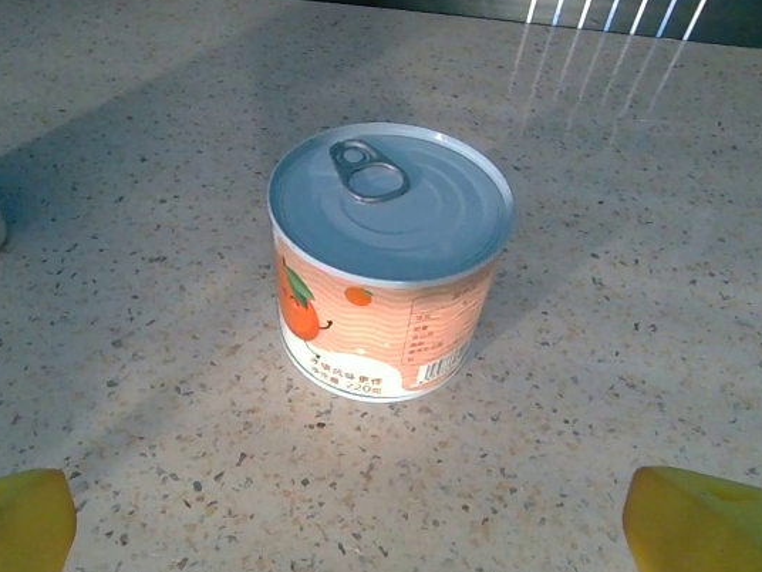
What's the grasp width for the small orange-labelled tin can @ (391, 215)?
67 millimeters

